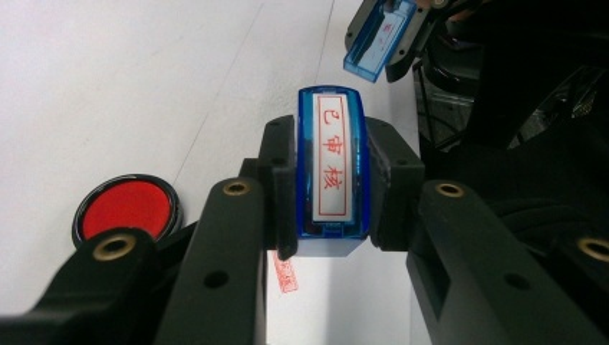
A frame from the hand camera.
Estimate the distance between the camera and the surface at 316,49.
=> 36.2 centimetres
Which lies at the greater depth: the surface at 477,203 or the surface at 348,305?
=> The surface at 348,305
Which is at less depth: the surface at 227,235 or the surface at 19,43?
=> The surface at 227,235
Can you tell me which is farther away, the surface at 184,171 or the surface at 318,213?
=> The surface at 184,171
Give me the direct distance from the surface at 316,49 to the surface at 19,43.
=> 31.6 centimetres
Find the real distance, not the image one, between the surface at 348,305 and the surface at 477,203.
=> 15.2 centimetres
